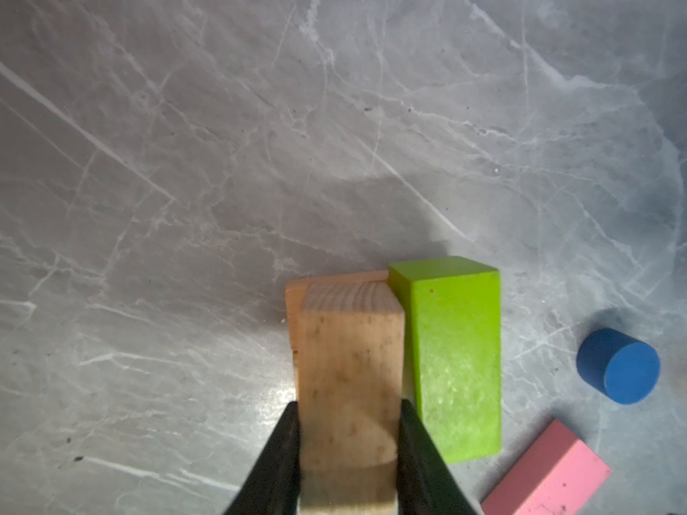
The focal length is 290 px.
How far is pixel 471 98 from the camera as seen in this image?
4.86 inches

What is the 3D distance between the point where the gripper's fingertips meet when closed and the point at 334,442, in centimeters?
1.7

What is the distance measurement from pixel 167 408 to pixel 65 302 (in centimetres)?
5.9

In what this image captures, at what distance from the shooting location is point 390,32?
117 millimetres

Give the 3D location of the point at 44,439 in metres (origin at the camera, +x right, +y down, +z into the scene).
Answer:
(-0.129, 0.074, 0.128)

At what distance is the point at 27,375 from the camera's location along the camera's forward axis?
0.405ft

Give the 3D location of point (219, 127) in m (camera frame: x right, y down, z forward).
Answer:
(-0.050, -0.049, 0.116)

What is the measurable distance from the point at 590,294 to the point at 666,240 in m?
0.05

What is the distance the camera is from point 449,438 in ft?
0.32

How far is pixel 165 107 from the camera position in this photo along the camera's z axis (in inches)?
4.45

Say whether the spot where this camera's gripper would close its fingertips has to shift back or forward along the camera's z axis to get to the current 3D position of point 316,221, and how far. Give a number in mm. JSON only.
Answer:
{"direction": "forward", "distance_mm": 30}

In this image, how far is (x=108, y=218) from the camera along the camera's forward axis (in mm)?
117

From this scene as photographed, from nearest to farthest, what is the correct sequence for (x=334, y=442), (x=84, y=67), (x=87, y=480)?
(x=334, y=442) → (x=84, y=67) → (x=87, y=480)

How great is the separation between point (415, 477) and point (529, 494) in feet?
0.40

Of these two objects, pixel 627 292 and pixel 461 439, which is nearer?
pixel 461 439

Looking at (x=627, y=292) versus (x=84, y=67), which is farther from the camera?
(x=627, y=292)

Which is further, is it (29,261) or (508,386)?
(508,386)

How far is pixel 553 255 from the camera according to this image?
13.8 centimetres

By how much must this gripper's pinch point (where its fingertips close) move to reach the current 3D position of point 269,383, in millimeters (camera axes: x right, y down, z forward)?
(-35, 4, 39)

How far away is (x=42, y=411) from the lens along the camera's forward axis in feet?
0.41

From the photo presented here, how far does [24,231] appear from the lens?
0.378 feet

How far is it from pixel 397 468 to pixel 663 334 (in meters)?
0.17

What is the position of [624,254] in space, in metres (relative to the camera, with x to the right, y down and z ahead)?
(0.141, -0.002, 0.142)

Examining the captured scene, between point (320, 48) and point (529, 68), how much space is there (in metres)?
0.09

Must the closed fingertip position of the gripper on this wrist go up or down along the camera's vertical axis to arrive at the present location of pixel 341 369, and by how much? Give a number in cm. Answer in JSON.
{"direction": "up", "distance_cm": 2.1}

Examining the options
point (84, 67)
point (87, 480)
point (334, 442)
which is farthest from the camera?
point (87, 480)

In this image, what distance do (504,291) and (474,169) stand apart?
57 millimetres
